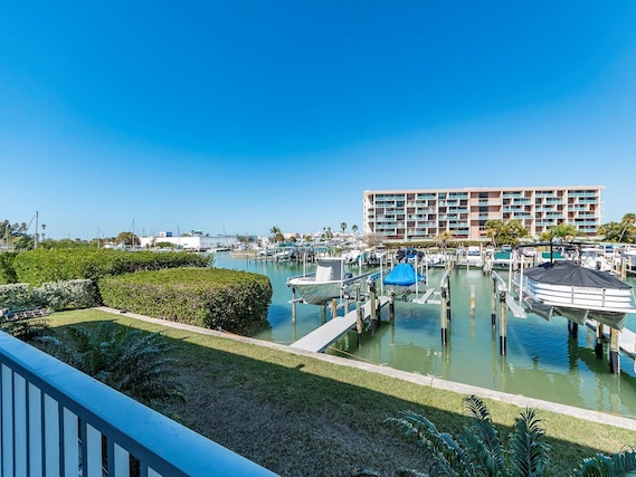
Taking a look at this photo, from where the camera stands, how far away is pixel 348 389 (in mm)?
5943

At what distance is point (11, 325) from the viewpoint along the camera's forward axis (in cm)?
730

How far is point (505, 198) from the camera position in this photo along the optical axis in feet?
219

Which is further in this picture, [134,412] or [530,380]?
[530,380]

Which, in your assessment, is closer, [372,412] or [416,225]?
[372,412]

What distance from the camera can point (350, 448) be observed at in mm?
4248

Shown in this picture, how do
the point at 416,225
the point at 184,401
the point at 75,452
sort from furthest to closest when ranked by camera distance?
the point at 416,225, the point at 184,401, the point at 75,452

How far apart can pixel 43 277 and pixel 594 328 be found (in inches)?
894

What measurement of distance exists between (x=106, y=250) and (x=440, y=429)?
18.0 meters

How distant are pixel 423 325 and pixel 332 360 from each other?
883 centimetres

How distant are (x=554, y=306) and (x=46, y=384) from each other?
10551 mm

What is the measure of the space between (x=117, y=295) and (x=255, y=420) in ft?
32.9

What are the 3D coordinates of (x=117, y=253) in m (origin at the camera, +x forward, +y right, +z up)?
(15.68, -9.37, -0.69)

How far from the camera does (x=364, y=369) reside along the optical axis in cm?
700

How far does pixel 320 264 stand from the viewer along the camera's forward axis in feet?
47.2

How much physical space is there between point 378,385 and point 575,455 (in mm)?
2910

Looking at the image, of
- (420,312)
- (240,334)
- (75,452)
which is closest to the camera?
(75,452)

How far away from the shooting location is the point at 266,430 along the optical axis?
4.63 meters

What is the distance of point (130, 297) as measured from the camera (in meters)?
12.1

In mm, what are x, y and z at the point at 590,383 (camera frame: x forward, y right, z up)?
(9343, 7713, -4115)

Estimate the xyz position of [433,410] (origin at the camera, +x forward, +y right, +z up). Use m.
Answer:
(5.27, 1.83, -2.74)

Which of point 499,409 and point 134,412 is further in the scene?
point 499,409

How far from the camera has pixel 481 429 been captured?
335 cm
